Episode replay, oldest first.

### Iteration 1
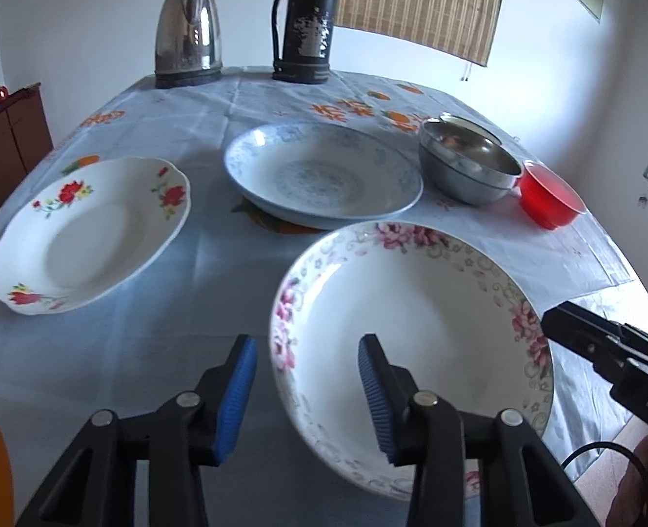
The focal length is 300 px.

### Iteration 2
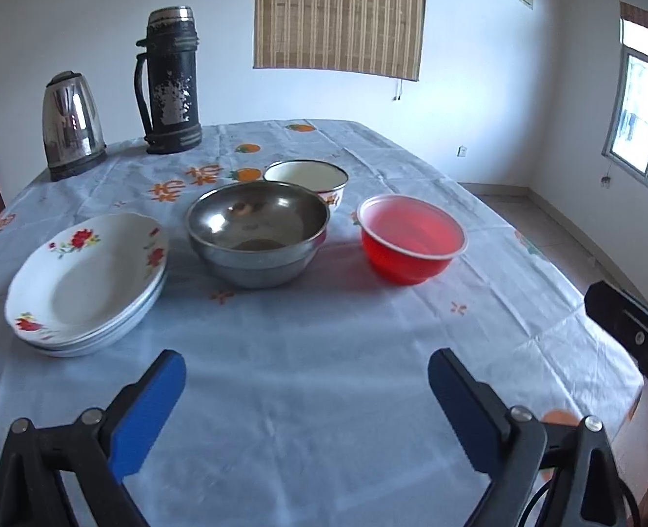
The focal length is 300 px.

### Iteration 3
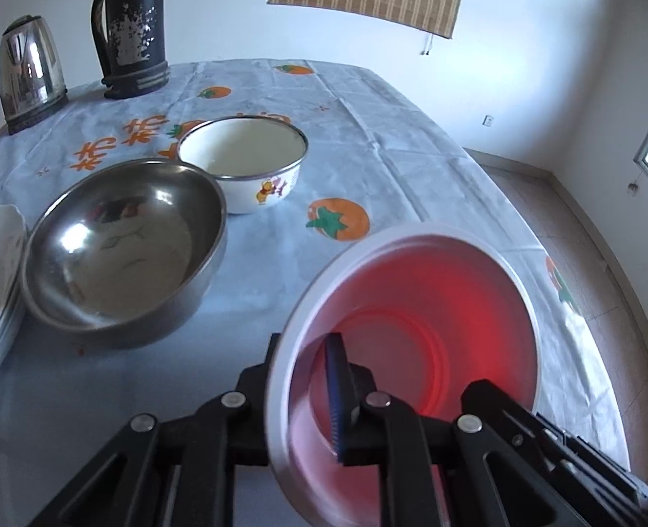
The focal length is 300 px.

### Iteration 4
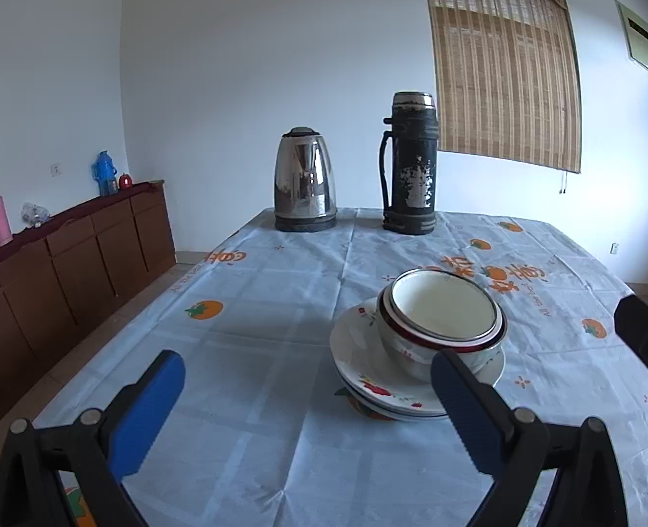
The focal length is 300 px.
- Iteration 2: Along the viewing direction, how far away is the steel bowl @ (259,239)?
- 27.9 cm
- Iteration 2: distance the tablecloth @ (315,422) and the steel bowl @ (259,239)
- 17.3 cm
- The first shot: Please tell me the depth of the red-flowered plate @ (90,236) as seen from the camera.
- 18.5 cm
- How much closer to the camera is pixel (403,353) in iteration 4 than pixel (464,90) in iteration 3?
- 153.3 cm
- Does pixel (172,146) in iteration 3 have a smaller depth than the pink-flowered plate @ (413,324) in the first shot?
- nope
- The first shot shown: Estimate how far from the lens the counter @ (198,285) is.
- 17.8 cm
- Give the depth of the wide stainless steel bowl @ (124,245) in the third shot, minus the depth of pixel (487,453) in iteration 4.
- 9.2 cm
